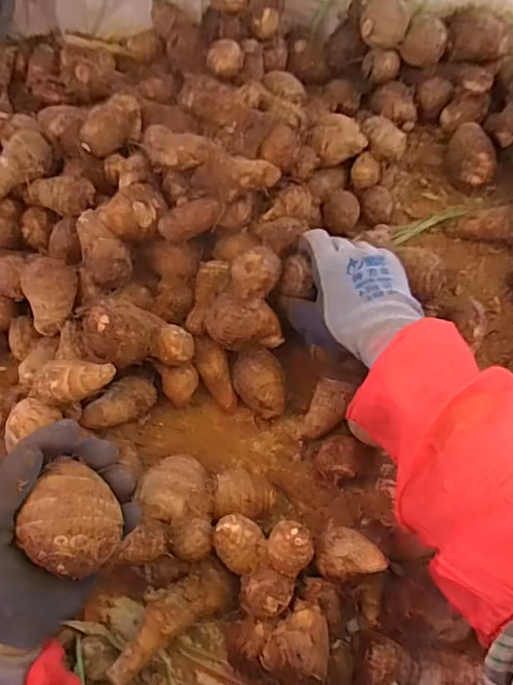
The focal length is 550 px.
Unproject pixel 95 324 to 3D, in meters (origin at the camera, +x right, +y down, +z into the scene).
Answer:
(-0.142, -0.011, 0.477)

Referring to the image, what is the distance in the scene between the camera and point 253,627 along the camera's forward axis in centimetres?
37.8

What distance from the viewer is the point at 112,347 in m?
0.472

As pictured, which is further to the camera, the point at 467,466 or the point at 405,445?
the point at 405,445

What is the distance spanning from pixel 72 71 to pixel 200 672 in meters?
0.694

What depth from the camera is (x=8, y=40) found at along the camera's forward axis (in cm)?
80.1

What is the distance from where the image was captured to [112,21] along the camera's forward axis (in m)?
0.795

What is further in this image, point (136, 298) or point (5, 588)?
point (136, 298)

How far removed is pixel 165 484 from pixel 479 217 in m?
0.423

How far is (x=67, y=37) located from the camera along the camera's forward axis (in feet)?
2.644

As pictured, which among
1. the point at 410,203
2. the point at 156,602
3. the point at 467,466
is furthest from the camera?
the point at 410,203

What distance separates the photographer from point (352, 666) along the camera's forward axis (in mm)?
377

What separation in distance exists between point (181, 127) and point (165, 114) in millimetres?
25

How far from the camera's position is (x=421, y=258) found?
1.822 feet

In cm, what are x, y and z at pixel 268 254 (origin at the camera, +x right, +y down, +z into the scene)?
(0.9, -7.0, 49.8)

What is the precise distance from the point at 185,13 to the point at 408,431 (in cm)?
64.0

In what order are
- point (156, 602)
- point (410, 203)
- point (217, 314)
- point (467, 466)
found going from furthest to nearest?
point (410, 203) → point (217, 314) → point (156, 602) → point (467, 466)

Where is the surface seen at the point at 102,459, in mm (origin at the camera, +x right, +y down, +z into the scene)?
(-102, 79, 344)

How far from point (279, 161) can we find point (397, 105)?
0.194 m

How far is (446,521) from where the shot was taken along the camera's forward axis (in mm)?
340

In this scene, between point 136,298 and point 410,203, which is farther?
point 410,203

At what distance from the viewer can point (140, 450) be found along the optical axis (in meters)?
0.509

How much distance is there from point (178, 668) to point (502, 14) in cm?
74.4
